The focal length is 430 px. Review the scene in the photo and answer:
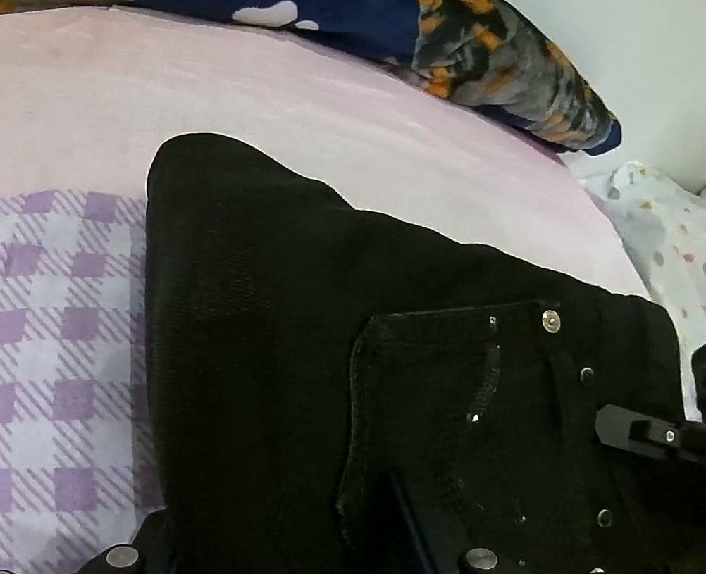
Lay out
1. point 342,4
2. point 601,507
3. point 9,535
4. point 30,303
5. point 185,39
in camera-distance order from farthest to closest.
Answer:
point 342,4 → point 185,39 → point 601,507 → point 30,303 → point 9,535

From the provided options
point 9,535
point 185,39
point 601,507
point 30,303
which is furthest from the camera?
point 185,39

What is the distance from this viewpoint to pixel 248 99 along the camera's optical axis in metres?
0.245

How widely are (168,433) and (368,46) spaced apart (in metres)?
0.384

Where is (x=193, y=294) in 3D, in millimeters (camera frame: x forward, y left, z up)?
(106, 41, -1)

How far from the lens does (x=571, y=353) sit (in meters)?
0.171

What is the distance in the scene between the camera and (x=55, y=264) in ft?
0.421

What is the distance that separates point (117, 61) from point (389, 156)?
187 mm

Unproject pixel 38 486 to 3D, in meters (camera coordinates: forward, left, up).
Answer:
(0.088, 0.088, -0.053)

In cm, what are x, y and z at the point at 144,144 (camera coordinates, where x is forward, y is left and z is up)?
(18.3, 9.6, 7.2)

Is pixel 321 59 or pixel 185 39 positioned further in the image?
pixel 321 59

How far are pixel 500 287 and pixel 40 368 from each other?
0.168 meters

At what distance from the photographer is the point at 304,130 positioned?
0.828 feet

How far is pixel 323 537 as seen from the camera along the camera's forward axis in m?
0.090

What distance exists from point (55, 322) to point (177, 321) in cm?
5.5

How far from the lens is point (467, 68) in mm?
399

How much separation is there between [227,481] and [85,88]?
21.8 cm

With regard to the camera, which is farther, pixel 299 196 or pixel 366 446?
pixel 299 196

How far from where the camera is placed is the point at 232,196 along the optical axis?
12.2cm

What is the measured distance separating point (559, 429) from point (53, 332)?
0.187 metres

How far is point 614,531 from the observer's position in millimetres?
140

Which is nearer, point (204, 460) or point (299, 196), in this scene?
point (204, 460)

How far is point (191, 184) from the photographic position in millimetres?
126
